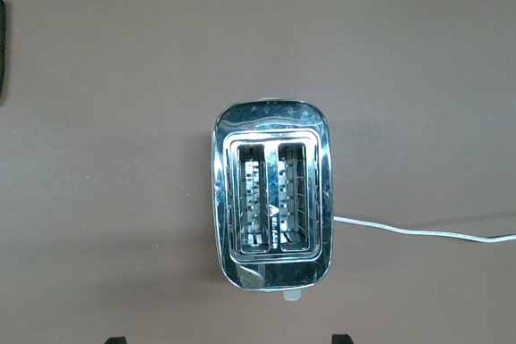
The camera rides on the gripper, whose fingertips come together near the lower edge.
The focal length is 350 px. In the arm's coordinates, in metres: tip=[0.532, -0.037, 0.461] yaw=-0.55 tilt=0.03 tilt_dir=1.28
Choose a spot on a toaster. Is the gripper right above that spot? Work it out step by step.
Toaster: pixel (271, 207)
Going straight down, the gripper lands at: (244, 239)
Gap right in the picture ≈ 0.036 m
Gap up in the picture ≈ 0.044 m
Picture right, in the arm's axes = (cos(yaw), sin(yaw)) = (cos(-0.55), sin(-0.55)) = (0.853, -0.523)
Picture up, in the arm's axes = (-sin(yaw), cos(yaw)) = (0.523, 0.853)
Move = gap right × picture right + gap up × picture up = 0.036 × (0.853, -0.523) + 0.044 × (0.523, 0.853) = (0.054, 0.019) m
Target = tip + move = (0.532, -0.037) + (0.054, 0.019) = (0.586, -0.018) m
Length of the move = √(0.054² + 0.019²) = 0.057 m
Lined up (within 0.02 m)? 0.057 ≥ 0.02, so no
